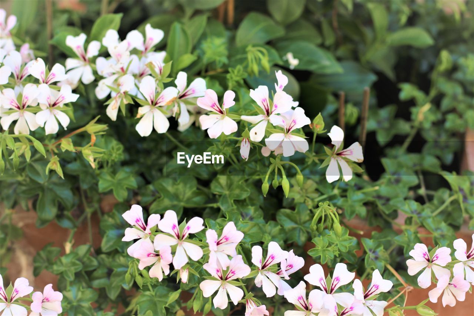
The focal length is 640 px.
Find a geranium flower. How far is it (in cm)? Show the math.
Position in the image: (153, 106)
Opposite edges: (149, 135), (154, 79)
Size in the image = √((154 − 149)² + (135 − 79)²) = 56 px
Real size ≈ 4.2 cm
Depth = focal length × real size ÷ size in the image = 640 × 4.2 ÷ 56 = 48.0 cm
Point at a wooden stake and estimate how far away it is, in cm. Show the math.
Position in the image: (364, 116)
Opposite edges: (362, 147), (367, 87)
Size in the image = √((367 − 362)² + (147 − 87)²) = 60 px
Real size ≈ 5.6 cm
Depth = focal length × real size ÷ size in the image = 640 × 5.6 ÷ 60 = 59.7 cm
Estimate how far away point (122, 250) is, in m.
0.515
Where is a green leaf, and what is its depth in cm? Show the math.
Position in the image: (310, 57)
Opposite edges: (277, 43), (343, 70)
Size in the image = √((343 − 277)² + (70 − 43)²) = 71 px
Real size ≈ 7.2 cm
Depth = focal length × real size ÷ size in the image = 640 × 7.2 ÷ 71 = 64.9 cm
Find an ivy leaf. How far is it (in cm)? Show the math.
Position in the image: (229, 190)
Opposite edges: (210, 186), (249, 194)
Size in the image = √((249 − 210)² + (194 − 186)²) = 40 px
Real size ≈ 3.2 cm
Depth = focal length × real size ÷ size in the image = 640 × 3.2 ÷ 40 = 51.2 cm
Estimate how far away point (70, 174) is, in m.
0.542
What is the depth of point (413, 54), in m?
0.752
